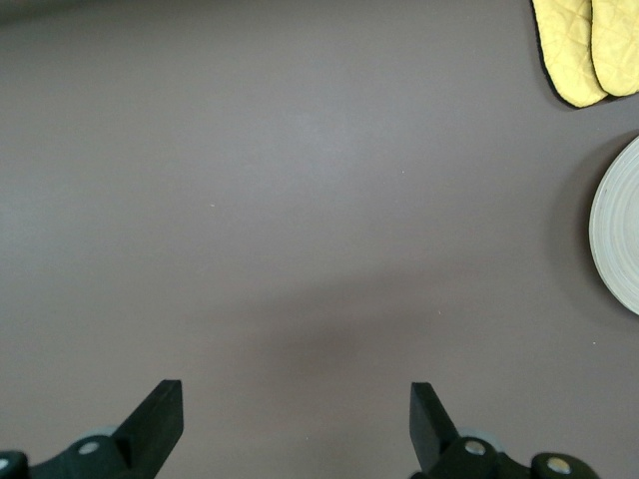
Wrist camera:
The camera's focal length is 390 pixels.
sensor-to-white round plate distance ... 20.9 inches
